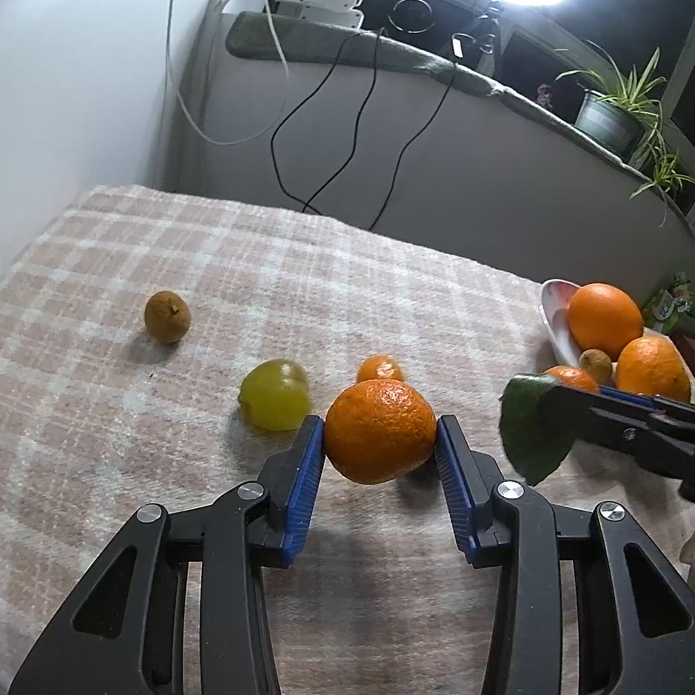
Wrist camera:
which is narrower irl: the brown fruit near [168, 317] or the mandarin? brown fruit
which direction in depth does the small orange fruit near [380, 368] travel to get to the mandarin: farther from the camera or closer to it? closer
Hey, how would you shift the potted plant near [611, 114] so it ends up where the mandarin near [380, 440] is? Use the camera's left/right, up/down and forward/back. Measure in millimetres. left by 477, down by 485, back by 389
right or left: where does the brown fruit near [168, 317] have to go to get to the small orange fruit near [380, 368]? right
